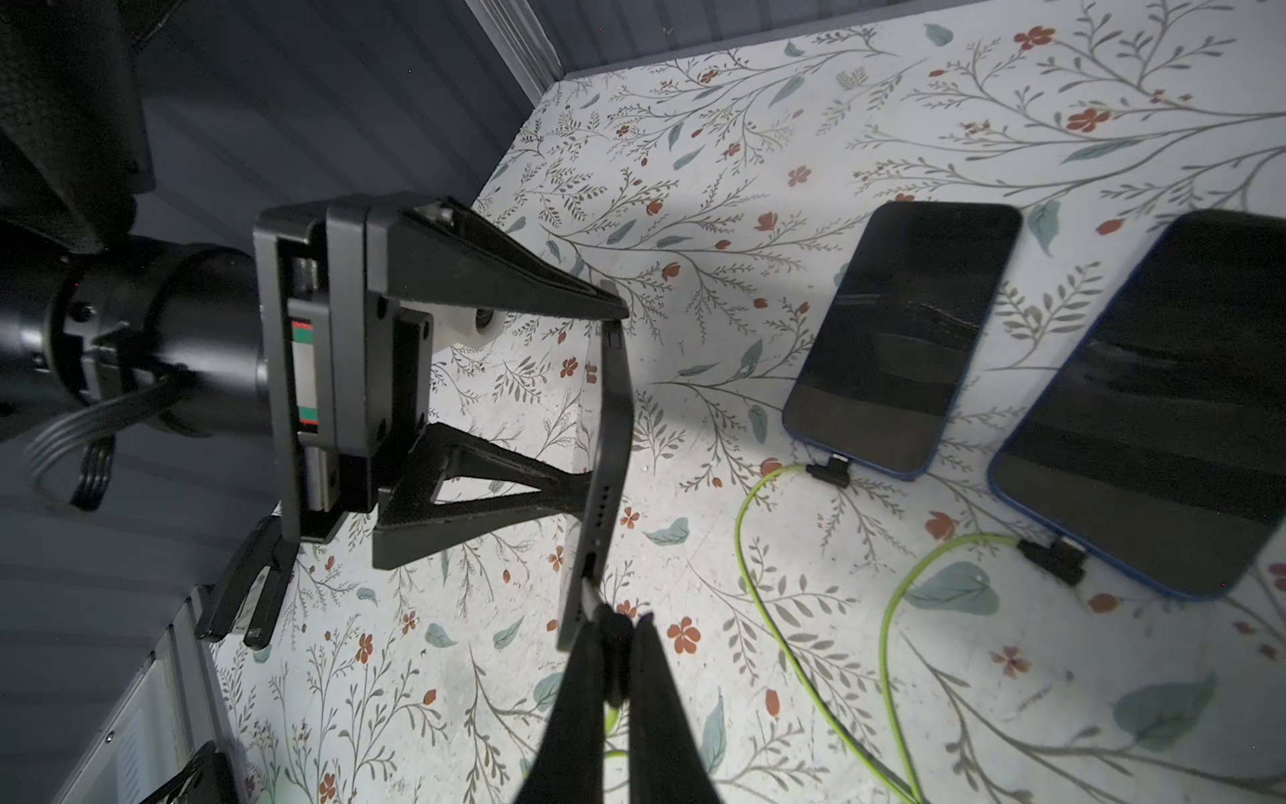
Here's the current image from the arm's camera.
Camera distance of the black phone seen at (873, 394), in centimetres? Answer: I'd say 23.0 centimetres.
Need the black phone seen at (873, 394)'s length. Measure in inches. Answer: My estimate is 5.8 inches.
